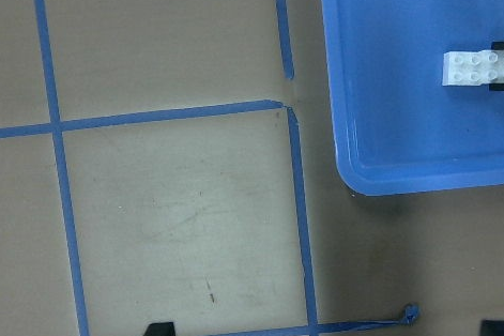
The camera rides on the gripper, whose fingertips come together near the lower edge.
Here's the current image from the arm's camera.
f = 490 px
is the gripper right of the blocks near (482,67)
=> no
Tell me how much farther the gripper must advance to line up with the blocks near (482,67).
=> 13.0 inches
